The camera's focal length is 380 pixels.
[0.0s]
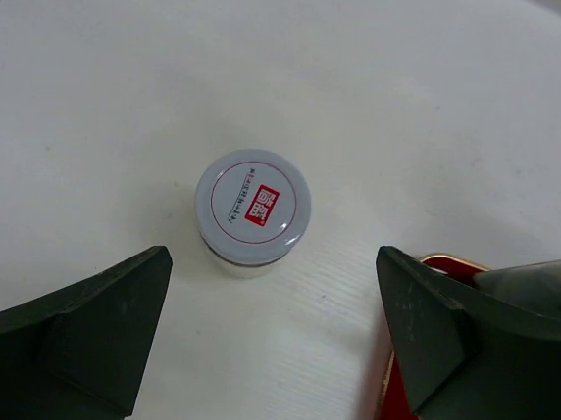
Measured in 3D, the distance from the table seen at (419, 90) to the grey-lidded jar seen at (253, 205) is 232 mm.
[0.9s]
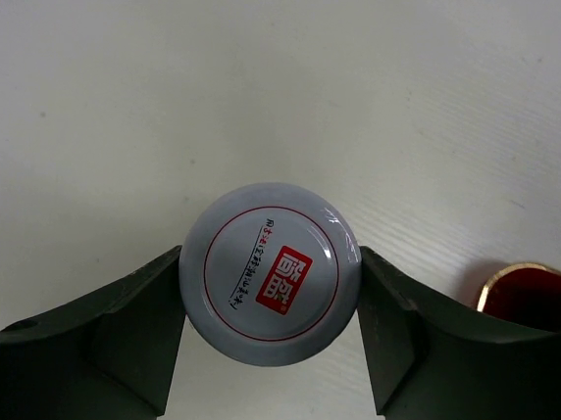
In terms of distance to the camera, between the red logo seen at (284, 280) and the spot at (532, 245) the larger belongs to the spot at (532, 245).
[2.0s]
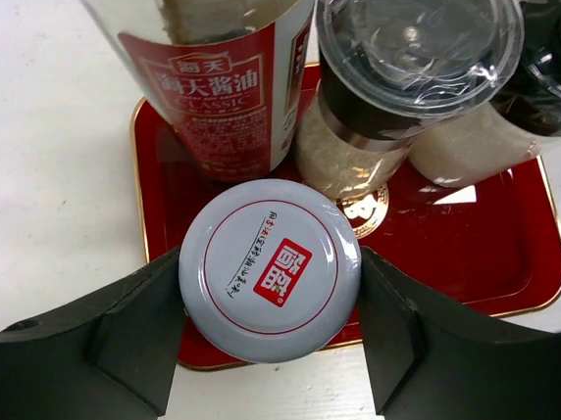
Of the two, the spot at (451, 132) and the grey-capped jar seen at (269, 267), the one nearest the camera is the grey-capped jar seen at (269, 267).
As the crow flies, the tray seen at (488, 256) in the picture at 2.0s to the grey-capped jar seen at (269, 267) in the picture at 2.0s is 174 mm.
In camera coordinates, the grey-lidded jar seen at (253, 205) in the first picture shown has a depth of 200 mm.
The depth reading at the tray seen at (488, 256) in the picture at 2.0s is 233 mm.
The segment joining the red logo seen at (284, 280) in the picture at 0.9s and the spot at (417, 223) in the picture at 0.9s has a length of 144 mm.
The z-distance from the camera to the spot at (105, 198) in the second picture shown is 233 mm.
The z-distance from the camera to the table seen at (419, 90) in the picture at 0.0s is 349 mm.
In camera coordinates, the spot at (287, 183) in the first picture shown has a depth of 206 mm.
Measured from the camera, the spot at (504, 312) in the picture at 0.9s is 223 mm away.
